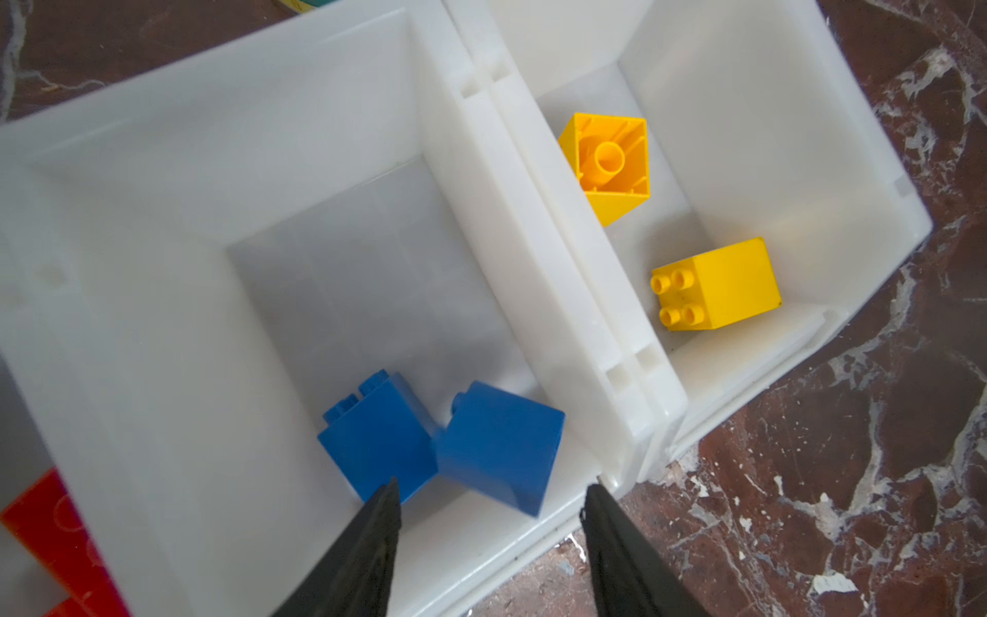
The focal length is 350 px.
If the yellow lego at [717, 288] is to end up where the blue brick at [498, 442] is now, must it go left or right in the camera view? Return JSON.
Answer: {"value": "left"}
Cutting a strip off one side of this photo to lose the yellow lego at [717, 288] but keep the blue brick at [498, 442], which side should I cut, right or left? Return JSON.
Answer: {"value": "right"}
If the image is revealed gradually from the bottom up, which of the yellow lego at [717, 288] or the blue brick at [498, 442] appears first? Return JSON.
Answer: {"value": "the blue brick"}
